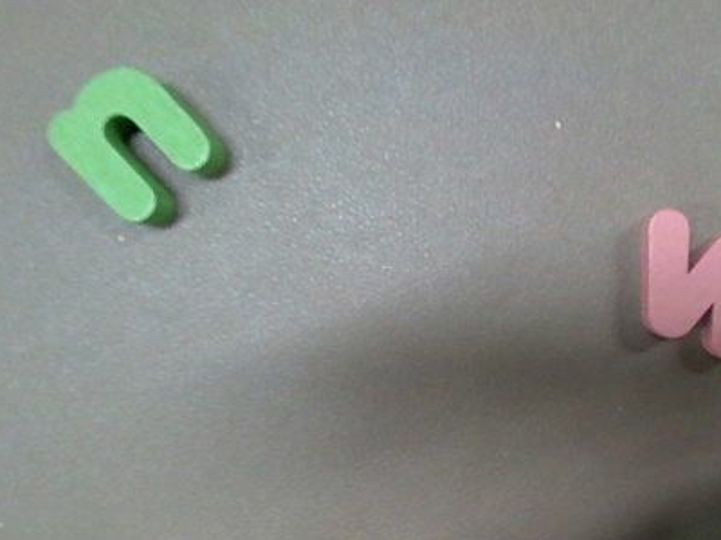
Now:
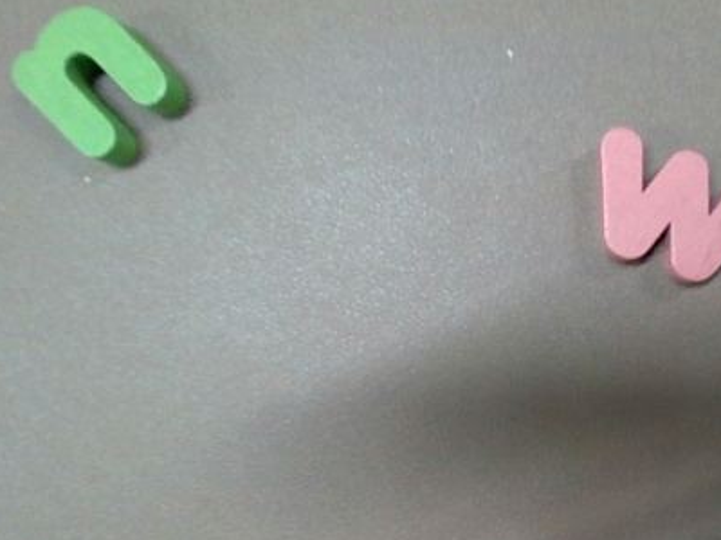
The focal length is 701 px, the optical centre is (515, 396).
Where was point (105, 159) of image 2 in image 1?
[144, 222]
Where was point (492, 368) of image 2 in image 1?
[530, 435]
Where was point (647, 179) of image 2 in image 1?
[693, 261]
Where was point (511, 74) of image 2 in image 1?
[558, 146]
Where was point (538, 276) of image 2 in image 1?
[577, 347]
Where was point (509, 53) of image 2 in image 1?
[557, 124]
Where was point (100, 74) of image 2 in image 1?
[136, 132]
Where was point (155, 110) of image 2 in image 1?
[196, 173]
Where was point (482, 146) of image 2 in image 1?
[526, 217]
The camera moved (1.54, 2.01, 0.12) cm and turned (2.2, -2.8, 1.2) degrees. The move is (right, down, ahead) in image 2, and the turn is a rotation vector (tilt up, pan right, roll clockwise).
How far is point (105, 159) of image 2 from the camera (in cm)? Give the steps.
Same point in image 1: (144, 222)
Lens distortion: small
Without the rotation = (144, 222) rotated by (-2.2, 2.8, -1.2) degrees = (187, 261)
Disparity in y = 261 − 159 = 102 px
Pixels from centre = 261 − 396 = -135 px
Depth = (focal length × move down − pixels from centre × move ahead) / disparity = (701 × 2.01 − (-135) × 0.12) / 102 = (1409.01 − (-16.2)) / 102 = 1425.21 / 102 = 14.0 cm
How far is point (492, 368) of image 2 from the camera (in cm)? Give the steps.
Same point in image 1: (530, 435)
Lens distortion: small
Without the rotation = (530, 435) rotated by (-2.2, 2.8, -1.2) degrees = (566, 462)
Disparity in y = 462 − 368 = 94 px
Pixels from centre = 462 − 396 = 66 px
Depth = (focal length × move down − pixels from centre × move ahead) / disparity = (701 × 2.01 − 66 × 0.12) / 94 = (1409.01 − 7.92) / 94 = 1401.09 / 94 = 14.9 cm
